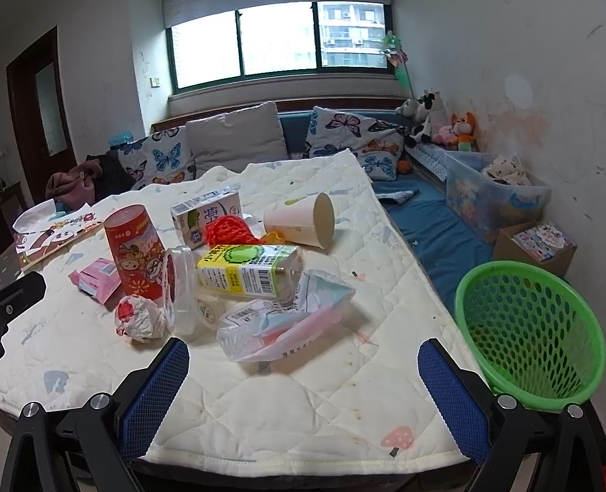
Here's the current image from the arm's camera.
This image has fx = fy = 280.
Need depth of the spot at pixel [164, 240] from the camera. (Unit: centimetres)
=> I'd say 45.7 centimetres.
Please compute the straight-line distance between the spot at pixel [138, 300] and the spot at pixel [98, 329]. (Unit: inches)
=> They're about 4.0 inches apart.
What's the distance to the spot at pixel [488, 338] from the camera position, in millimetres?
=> 441 millimetres.
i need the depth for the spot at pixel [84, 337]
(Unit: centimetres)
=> Approximately 26.7 centimetres.
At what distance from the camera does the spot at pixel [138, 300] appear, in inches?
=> It's 10.1 inches away.
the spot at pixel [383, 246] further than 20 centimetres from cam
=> Yes.
